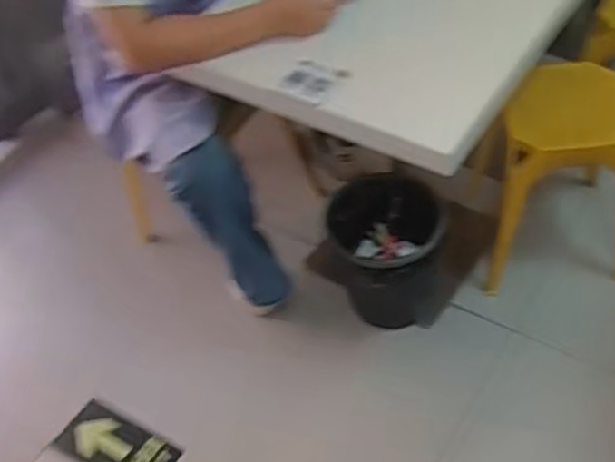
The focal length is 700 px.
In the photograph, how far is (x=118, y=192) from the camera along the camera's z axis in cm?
211.2

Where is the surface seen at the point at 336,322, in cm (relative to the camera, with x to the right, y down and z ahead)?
(8.3, 26.1, 196.2)

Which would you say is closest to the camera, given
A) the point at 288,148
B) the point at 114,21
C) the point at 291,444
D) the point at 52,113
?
the point at 114,21

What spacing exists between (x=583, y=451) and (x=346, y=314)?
0.747 metres

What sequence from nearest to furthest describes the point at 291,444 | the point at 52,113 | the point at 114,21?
the point at 114,21
the point at 291,444
the point at 52,113

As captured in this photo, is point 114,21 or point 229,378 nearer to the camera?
point 114,21

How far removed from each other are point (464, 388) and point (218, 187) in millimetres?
729

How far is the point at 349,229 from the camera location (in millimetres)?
1650

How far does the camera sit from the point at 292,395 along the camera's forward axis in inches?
62.57

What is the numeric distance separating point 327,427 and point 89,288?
830 millimetres

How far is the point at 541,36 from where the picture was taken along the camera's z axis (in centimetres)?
159.4

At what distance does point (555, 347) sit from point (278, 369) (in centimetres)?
66.4

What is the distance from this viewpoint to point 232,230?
148.6 cm

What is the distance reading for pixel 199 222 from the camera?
1.454m

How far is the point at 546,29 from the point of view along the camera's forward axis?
1611 millimetres

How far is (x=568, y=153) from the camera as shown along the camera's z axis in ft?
4.841

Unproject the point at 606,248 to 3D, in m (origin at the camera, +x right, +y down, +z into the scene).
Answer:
(0.763, 0.042, 1.699)

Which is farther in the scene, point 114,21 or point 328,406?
point 328,406

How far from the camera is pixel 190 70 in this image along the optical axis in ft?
4.748

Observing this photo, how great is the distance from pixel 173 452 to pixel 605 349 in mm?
1014

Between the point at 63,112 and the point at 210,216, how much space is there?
3.898ft

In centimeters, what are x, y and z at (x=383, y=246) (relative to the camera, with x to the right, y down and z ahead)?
(18.3, 3.8, 166.1)

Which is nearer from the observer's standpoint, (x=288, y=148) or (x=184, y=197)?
(x=184, y=197)
